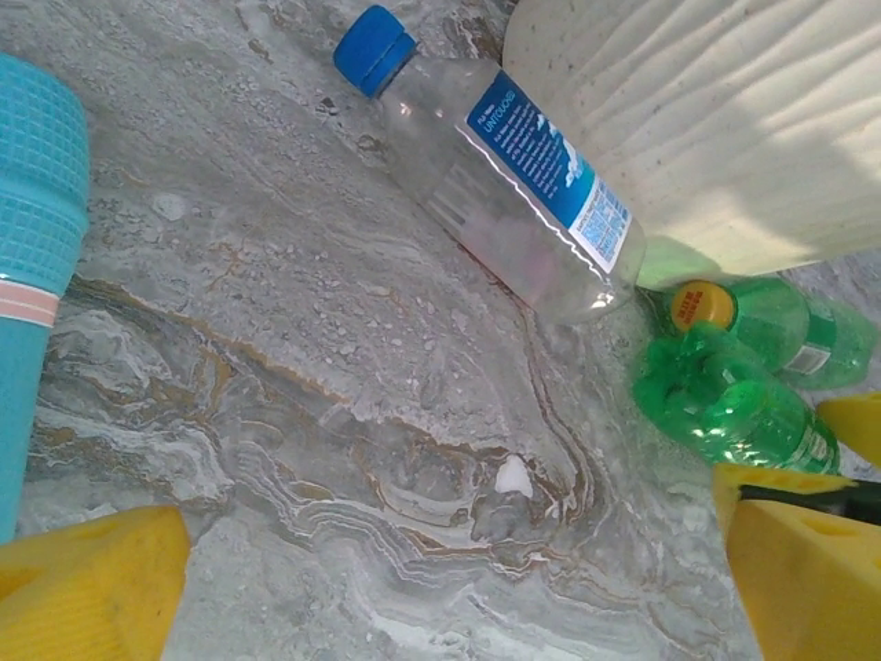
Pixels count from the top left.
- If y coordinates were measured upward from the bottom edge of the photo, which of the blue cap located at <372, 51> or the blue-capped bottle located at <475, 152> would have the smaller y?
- the blue-capped bottle
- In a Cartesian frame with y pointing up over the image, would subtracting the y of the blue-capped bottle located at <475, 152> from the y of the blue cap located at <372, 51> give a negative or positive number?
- positive
